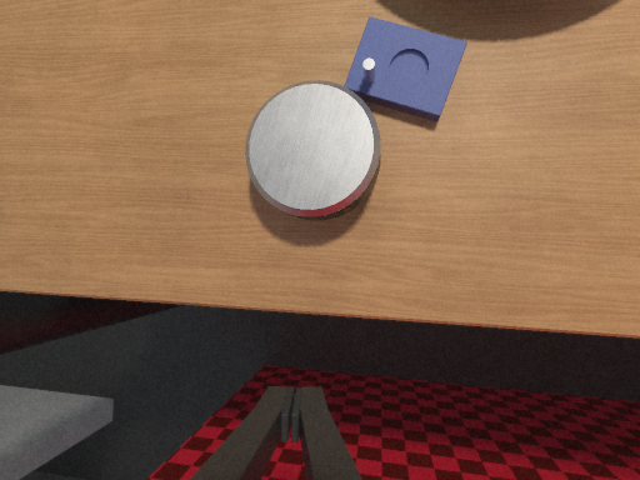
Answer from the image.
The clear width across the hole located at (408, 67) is 2.5 cm.
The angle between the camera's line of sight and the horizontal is 81 deg.
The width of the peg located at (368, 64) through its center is 0.7 cm.
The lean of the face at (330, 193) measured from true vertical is 90 deg.
